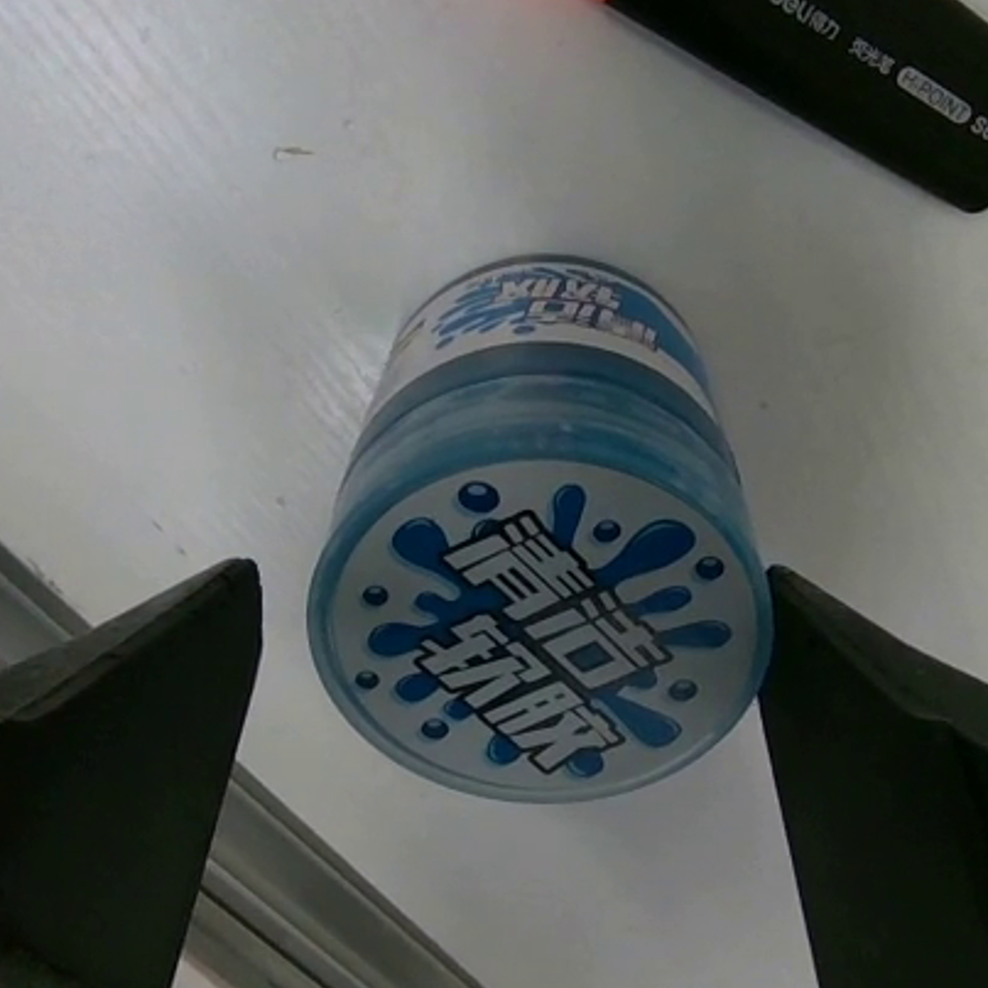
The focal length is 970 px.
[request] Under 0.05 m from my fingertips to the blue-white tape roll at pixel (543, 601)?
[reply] Yes
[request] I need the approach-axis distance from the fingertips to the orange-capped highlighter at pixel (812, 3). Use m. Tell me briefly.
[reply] Roughly 0.060 m ahead of the tips.
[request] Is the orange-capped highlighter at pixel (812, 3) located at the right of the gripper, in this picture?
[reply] Yes
